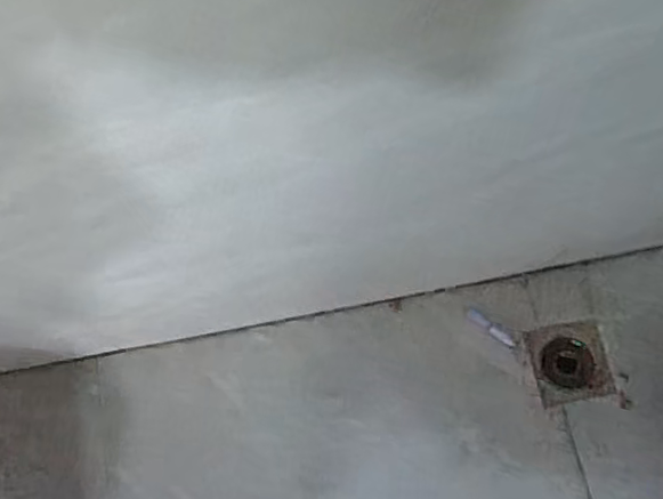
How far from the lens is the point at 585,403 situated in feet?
3.07

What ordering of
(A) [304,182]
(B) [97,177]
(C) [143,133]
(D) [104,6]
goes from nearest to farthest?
(D) [104,6] → (C) [143,133] → (B) [97,177] → (A) [304,182]

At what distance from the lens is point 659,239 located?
959mm

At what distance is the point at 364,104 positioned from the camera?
1.556ft

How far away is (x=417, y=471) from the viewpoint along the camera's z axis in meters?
0.90

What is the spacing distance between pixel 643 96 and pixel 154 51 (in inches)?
14.54

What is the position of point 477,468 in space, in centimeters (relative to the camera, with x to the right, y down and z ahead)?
(18.1, 27.2, 90.4)

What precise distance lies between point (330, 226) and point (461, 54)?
0.28 metres

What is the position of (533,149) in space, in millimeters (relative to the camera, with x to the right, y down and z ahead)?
(169, -84, 609)

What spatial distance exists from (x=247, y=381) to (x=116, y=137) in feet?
1.82

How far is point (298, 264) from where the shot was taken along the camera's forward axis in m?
0.77

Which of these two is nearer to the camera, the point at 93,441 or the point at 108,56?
the point at 108,56

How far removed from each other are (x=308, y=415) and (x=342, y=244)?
0.28 m

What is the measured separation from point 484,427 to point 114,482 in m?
0.47

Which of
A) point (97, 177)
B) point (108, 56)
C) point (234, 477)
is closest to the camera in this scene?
point (108, 56)

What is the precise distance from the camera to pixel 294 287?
33.50 inches

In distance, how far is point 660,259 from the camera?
99.3 cm

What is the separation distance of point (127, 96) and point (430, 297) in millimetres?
639

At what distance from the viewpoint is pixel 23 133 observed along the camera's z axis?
42.6 centimetres

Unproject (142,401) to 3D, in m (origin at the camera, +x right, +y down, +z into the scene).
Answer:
(-0.247, 0.198, 0.943)

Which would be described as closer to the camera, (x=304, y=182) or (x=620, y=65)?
(x=620, y=65)

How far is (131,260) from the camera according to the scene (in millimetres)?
658

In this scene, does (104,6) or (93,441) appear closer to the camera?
(104,6)
